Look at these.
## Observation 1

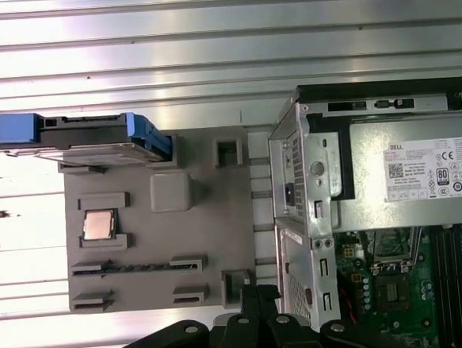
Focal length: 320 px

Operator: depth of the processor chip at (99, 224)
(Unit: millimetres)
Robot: 359 mm.
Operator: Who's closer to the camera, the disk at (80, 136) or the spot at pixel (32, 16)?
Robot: The disk at (80, 136).
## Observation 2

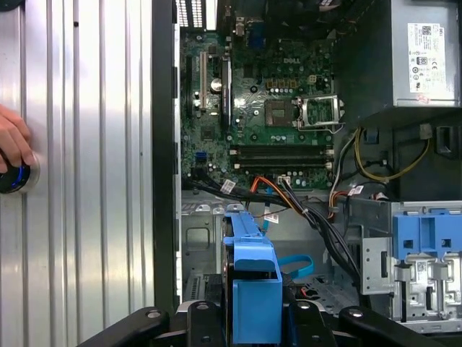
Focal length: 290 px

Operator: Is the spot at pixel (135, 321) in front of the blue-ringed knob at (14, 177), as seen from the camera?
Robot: Yep.
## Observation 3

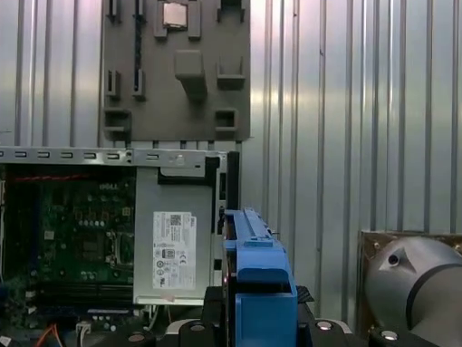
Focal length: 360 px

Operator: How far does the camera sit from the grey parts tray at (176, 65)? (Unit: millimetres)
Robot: 371 mm.
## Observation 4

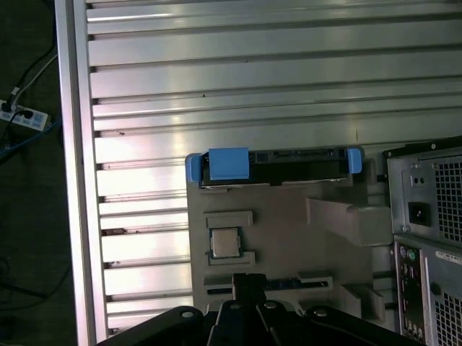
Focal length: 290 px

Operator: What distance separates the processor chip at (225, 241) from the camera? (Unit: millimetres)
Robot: 330 mm.
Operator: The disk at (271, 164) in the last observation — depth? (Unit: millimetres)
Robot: 194 mm.
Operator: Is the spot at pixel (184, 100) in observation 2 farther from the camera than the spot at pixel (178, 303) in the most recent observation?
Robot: Yep.
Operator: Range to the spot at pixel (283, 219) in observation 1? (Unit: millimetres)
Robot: 336 mm.
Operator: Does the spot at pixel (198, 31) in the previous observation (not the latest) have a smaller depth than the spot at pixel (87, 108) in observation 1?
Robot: Nope.
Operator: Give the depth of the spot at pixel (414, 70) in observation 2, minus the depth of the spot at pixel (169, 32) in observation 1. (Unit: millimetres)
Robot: -75 mm.
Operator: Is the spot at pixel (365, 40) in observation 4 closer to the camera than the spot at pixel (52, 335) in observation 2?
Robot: Yep.
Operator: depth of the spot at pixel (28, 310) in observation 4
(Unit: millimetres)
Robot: 1150 mm.
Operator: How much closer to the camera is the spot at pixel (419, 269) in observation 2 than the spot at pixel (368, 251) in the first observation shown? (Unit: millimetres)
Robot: 47 mm.
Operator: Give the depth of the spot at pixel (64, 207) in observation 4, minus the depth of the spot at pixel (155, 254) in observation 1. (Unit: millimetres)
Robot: 801 mm.
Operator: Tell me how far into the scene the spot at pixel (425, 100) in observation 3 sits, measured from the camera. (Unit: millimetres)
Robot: 525 mm.
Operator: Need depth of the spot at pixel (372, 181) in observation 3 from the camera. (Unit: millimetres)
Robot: 526 mm.
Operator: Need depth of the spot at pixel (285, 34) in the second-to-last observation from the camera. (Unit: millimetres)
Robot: 520 mm.
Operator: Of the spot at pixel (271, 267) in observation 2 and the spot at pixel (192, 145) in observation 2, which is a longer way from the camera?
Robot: The spot at pixel (192, 145) in observation 2.
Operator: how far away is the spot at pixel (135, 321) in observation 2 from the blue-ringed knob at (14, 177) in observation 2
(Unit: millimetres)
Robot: 408 mm.
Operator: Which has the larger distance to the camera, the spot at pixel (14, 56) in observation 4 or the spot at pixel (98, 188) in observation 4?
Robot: The spot at pixel (14, 56) in observation 4.
